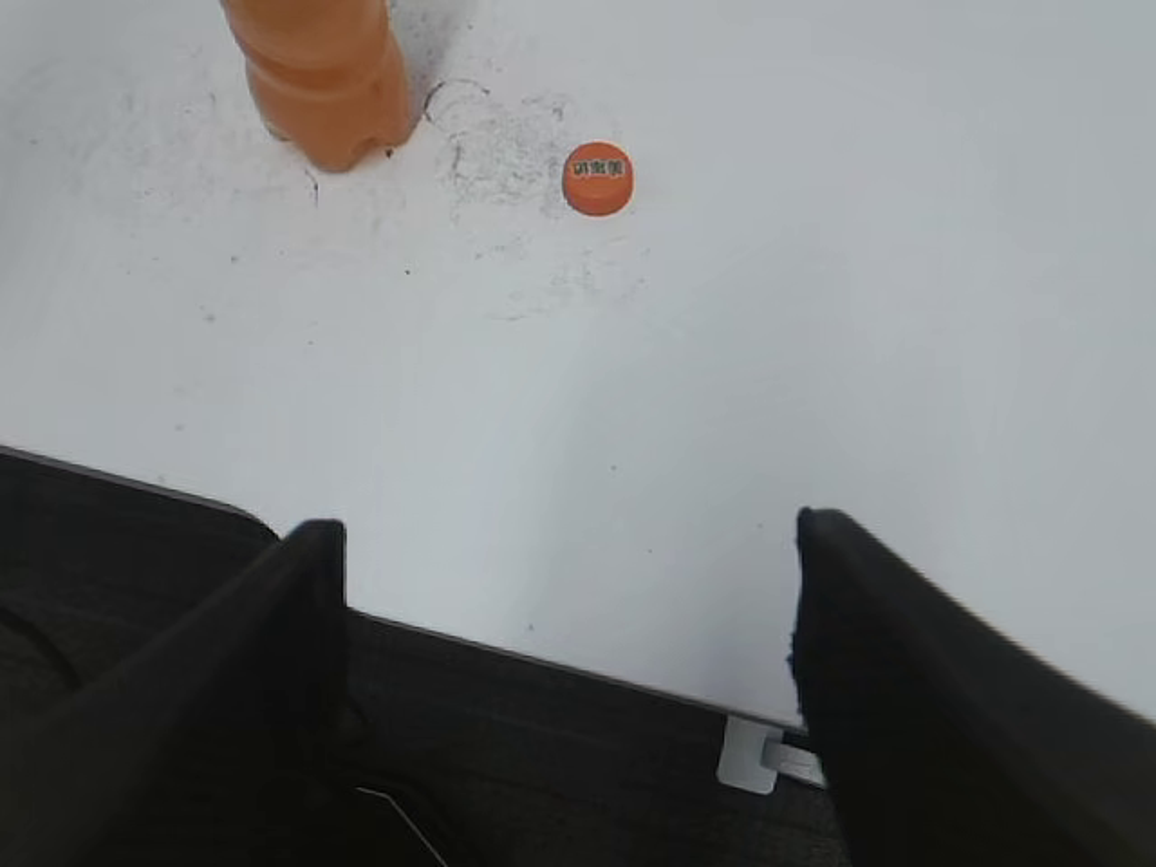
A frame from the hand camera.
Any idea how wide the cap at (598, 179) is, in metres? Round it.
0.03 metres

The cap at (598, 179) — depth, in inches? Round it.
14 inches

